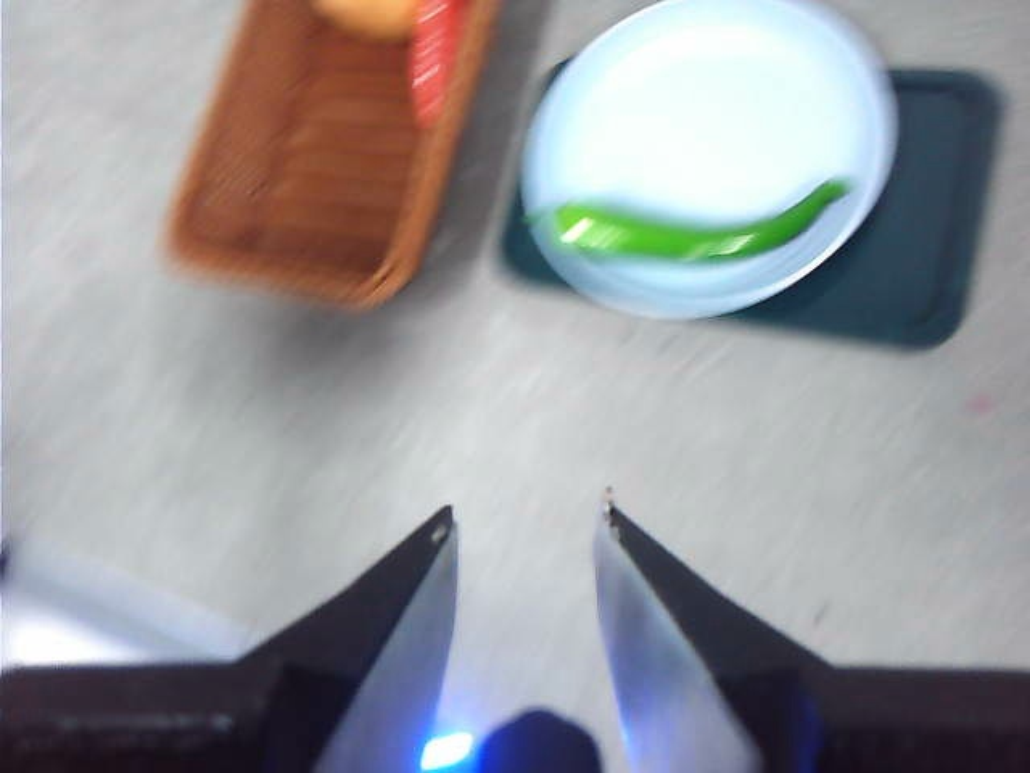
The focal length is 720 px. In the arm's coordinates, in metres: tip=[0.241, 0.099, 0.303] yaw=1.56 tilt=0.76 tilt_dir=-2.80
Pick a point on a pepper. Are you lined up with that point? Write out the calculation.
Pepper: pixel (602, 232)
Where the gripper would land if it went straight down: (696, 612)
Offset right in the image ≈ -0.033 m
Offset up in the image ≈ 0.202 m
Image right, in the arm's axes = (cos(yaw), sin(yaw)) = (cos(1.56), sin(1.56)) = (0.011, 1.000)
Image up, in the arm's axes = (-sin(yaw), cos(yaw)) = (-1.000, 0.011)
Move = offset right * image right + offset up * image up = -0.033 * (0.011, 1.000) + 0.202 * (-1.000, 0.011) = (-0.202, -0.031) m
Goal = tip + move = (0.241, 0.099) + (-0.202, -0.031) = (0.039, 0.068) m
Distance to move = sqrt((-0.202)^2 + (-0.031)^2) = 0.204 m
Lined up (within 0.02 m)? 0.204 >= 0.02, so no
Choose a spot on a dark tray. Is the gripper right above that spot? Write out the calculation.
Dark tray: pixel (895, 282)
Where the gripper would land if it went straight down: (696, 612)
Offset right in the image ≈ 0.116 m
Offset up in the image ≈ 0.167 m
Image right, in the arm's axes = (cos(yaw), sin(yaw)) = (cos(1.56), sin(1.56)) = (0.011, 1.000)
Image up, in the arm's axes = (-sin(yaw), cos(yaw)) = (-1.000, 0.011)
Move = offset right * image right + offset up * image up = 0.116 * (0.011, 1.000) + 0.167 * (-1.000, 0.011) = (-0.166, 0.118) m
Goal = tip + move = (0.241, 0.099) + (-0.166, 0.118) = (0.075, 0.217) m
Distance to move = sqrt((-0.166)^2 + 0.118^2) = 0.204 m
Lined up (within 0.02 m)? 0.204 >= 0.02, so no
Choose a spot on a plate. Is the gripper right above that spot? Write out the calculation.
Plate: pixel (705, 111)
Where the gripper would land if it went straight down: (696, 612)
Offset right in the image ≈ 0.027 m
Offset up in the image ≈ 0.289 m
Image right, in the arm's axes = (cos(yaw), sin(yaw)) = (cos(1.56), sin(1.56)) = (0.011, 1.000)
Image up, in the arm's axes = (-sin(yaw), cos(yaw)) = (-1.000, 0.011)
Move = offset right * image right + offset up * image up = 0.027 * (0.011, 1.000) + 0.289 * (-1.000, 0.011) = (-0.289, 0.030) m
Goal = tip + move = (0.241, 0.099) + (-0.289, 0.030) = (-0.048, 0.129) m
Distance to move = sqrt((-0.289)^2 + 0.030^2) = 0.291 m
Lined up (within 0.02 m)? 0.291 >= 0.02, so no
